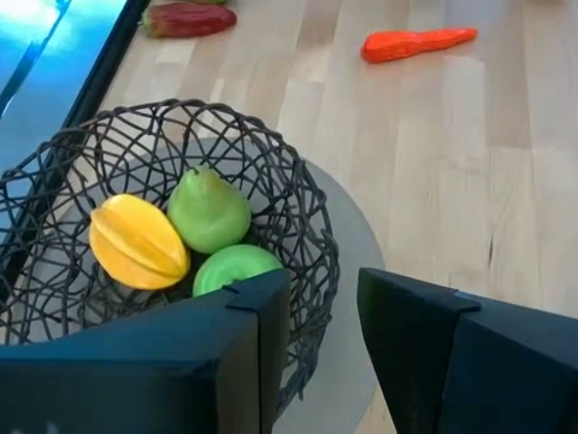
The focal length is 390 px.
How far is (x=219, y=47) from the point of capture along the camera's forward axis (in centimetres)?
54.7

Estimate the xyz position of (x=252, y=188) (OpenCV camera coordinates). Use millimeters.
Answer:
(-38, -29, 403)

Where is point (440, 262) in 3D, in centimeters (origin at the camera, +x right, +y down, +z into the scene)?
(14.8, 4.4, 38.1)

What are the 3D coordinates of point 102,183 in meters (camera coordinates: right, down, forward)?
(-0.198, -0.035, 0.412)

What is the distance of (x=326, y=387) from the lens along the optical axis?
1.107ft

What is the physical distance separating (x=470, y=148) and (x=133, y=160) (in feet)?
1.26

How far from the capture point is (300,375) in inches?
9.82

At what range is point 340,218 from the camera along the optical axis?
1.345 feet

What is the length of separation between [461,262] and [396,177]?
112mm

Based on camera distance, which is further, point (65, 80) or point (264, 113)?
point (65, 80)

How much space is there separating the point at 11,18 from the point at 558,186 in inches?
32.95

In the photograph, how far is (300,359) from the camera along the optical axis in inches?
10.53

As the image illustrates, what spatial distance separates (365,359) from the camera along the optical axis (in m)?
0.34

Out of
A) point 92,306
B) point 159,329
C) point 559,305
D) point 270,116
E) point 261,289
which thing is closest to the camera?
point 159,329

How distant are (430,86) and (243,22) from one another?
11.14 inches

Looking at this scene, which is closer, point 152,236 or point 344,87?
point 152,236

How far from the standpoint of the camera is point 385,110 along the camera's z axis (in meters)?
0.47

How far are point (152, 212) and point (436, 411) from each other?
32.7cm

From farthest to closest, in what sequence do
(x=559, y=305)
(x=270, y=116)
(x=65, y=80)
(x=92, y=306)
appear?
(x=65, y=80) > (x=270, y=116) > (x=92, y=306) > (x=559, y=305)

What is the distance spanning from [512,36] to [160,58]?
479 mm

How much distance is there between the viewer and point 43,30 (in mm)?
621

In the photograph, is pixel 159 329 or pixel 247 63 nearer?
pixel 159 329

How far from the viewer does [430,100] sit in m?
0.47
